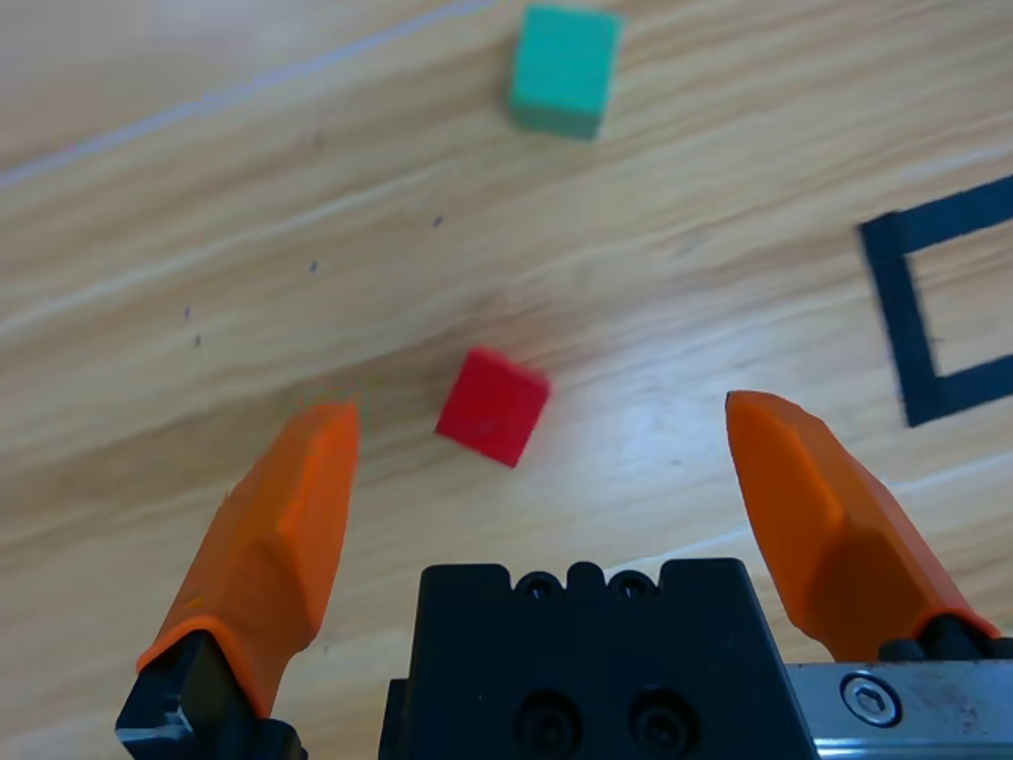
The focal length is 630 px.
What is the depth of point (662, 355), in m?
0.31
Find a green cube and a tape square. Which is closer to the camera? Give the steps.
Green cube: at (562, 67), depth ~ 25.2 cm
Tape square: at (901, 326), depth ~ 29.8 cm
Depths: 25.2 < 29.8
Answer: green cube
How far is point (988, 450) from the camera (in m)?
0.30
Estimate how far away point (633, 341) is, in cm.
30.6
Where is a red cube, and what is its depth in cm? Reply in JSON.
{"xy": [493, 406], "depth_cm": 27.1}
